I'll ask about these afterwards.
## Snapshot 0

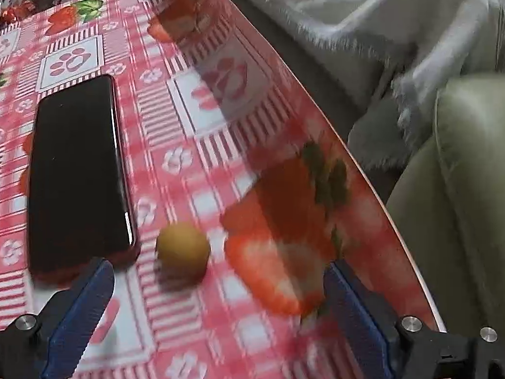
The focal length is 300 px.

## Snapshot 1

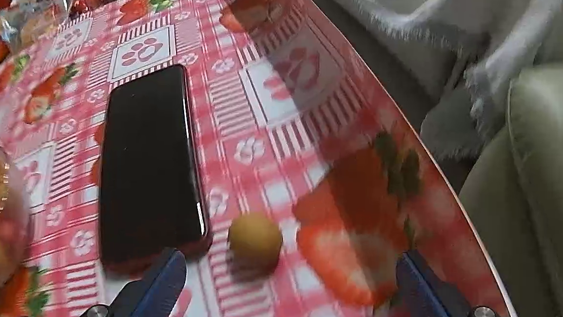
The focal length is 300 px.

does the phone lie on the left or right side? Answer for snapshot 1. Left
